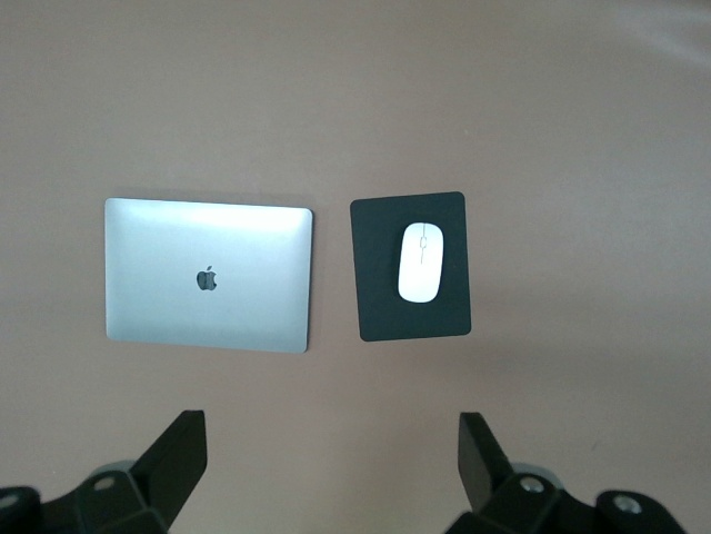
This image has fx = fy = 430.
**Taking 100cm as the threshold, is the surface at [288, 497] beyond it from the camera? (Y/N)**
N

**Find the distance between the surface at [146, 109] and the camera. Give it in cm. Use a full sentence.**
The camera is separated from the surface at [146, 109] by 61.5cm.

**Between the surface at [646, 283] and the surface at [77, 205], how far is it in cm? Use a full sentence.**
Between the surface at [77, 205] and the surface at [646, 283], the distance is 84.2cm.

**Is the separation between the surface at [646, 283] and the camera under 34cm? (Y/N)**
N

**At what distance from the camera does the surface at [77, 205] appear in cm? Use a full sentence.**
The surface at [77, 205] is at a depth of 63.1cm.

